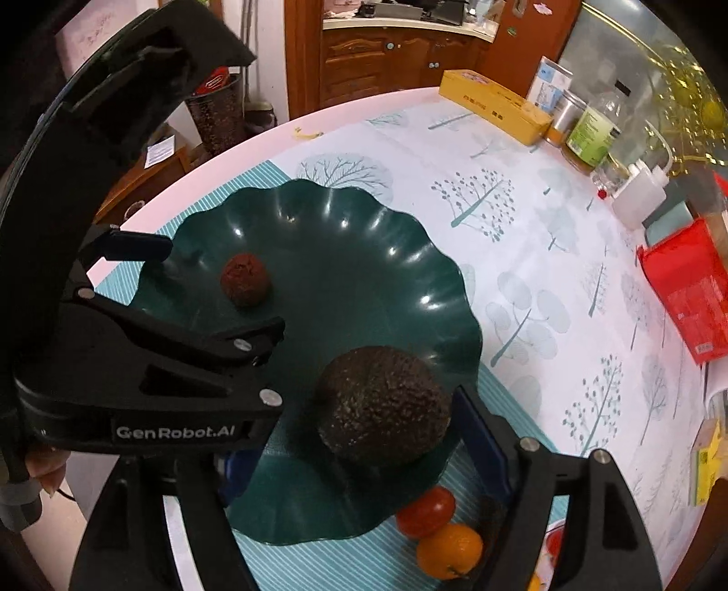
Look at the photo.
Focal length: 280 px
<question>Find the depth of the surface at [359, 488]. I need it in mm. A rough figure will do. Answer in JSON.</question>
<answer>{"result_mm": 131}</answer>
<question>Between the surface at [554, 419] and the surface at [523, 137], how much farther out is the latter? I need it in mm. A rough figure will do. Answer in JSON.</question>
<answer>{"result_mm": 139}</answer>
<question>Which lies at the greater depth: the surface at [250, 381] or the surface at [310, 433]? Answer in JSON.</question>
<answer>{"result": "surface at [310, 433]"}</answer>
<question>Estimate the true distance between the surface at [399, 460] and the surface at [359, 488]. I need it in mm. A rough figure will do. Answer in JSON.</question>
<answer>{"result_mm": 40}</answer>
